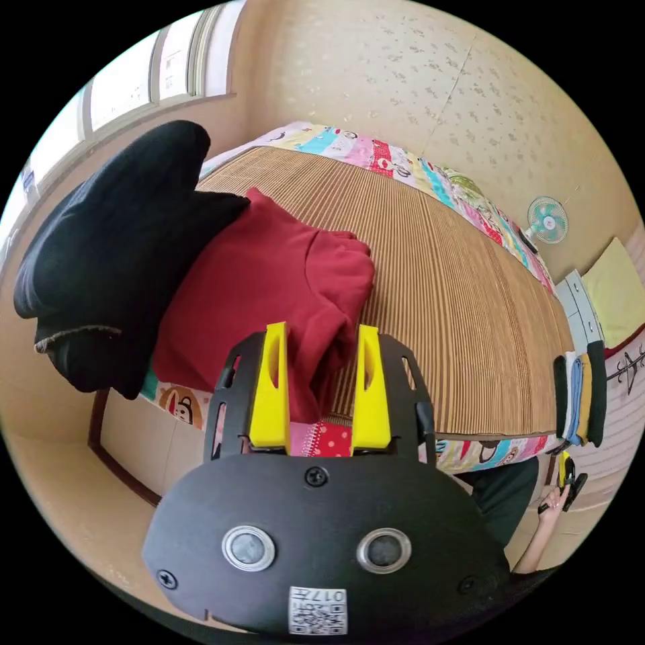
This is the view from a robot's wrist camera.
Query: Depth of the spot at pixel x=337, y=191 minus depth of the spot at pixel x=352, y=228? (in inches) Roughly is fine. Answer in a sentence.
Result: I'd say 3 inches.
Query: Hey, which is nearer the camera, the spot at pixel x=333, y=451 or the spot at pixel x=206, y=182? Tell me briefly.
Result: Looks like the spot at pixel x=333, y=451.
Query: camera to the spot at pixel x=423, y=237 distance pls
(in inches) Roughly is fine. Tell me briefly.
Result: About 20 inches.
Query: Is the spot at pixel x=373, y=238 or is the spot at pixel x=348, y=186 the farther one from the camera? Tell me briefly.
Result: Farther: the spot at pixel x=348, y=186
Query: How far from the spot at pixel x=337, y=191 is the spot at pixel x=423, y=237? (in inches) Roughly is fine. Tell me briefly.
Result: Roughly 12 inches.
Query: how far the spot at pixel x=348, y=186 from the spot at pixel x=373, y=238
(in inches) Roughly is fine. Tell me briefly.
Result: Roughly 11 inches.
